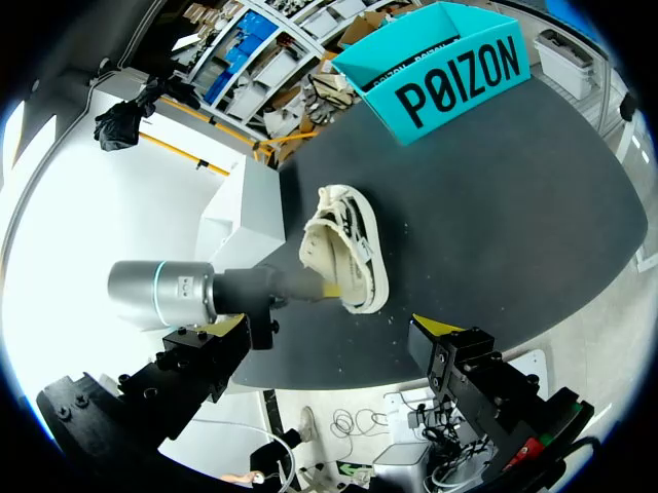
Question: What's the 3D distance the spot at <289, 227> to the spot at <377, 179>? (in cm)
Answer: 27 cm

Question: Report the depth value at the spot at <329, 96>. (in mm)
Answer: 1454 mm

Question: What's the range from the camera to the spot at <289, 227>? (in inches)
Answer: 23 in

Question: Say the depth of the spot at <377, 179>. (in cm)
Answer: 43 cm

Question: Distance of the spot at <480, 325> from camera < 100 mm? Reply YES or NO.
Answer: NO

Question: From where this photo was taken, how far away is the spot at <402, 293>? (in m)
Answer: 0.33 m

